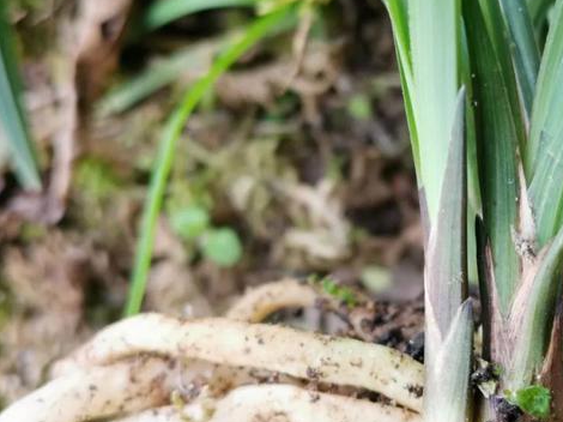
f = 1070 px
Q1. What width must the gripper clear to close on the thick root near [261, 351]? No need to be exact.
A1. 8 millimetres

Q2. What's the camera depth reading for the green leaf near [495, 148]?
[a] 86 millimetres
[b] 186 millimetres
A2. [b] 186 millimetres

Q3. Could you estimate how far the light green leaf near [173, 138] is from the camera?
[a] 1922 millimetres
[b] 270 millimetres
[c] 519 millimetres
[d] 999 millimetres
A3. [b] 270 millimetres

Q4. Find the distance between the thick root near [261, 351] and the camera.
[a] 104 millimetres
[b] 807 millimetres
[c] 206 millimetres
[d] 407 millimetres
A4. [c] 206 millimetres

